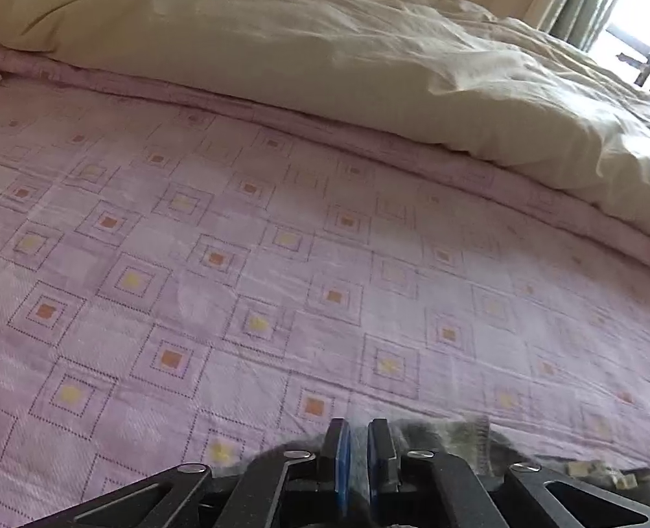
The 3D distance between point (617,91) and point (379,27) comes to 74.6 centimeters.
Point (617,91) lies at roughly 91.8 centimeters from the camera.
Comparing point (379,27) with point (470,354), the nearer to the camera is point (470,354).
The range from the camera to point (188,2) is 43.2 centimeters.
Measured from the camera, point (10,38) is 40.5 centimeters away.
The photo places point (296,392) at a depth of 25.4 centimeters.
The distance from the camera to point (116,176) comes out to 34.8 centimeters.
